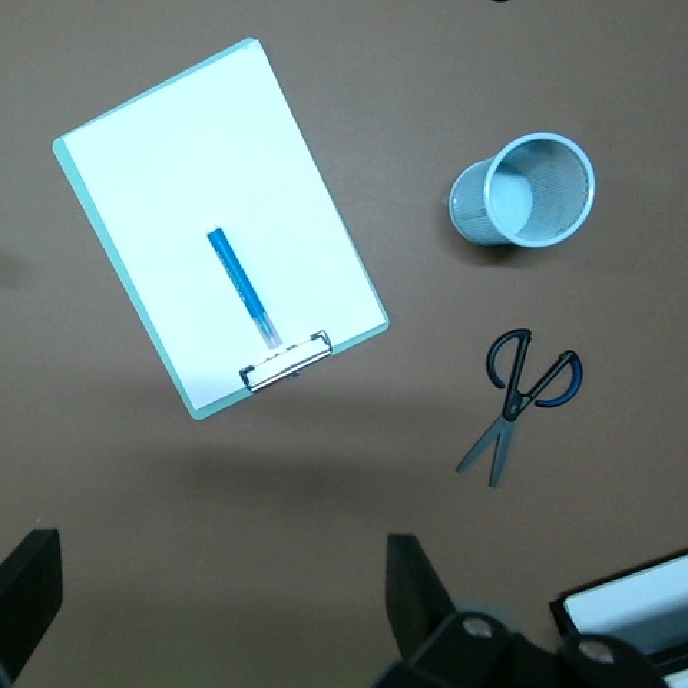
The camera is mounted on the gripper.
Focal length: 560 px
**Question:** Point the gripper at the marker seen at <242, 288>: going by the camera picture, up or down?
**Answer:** up

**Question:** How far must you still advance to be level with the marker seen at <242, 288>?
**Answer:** 38.7 cm

